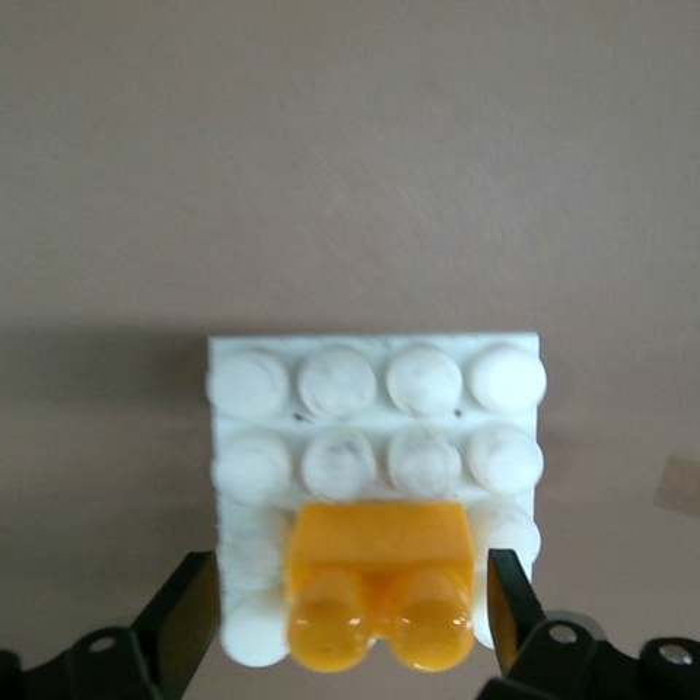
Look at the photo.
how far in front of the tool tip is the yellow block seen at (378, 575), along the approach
0.014 m
